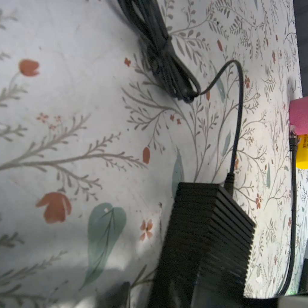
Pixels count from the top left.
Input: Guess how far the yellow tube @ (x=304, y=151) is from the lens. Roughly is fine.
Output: 373 mm
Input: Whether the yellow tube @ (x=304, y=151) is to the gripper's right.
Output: yes
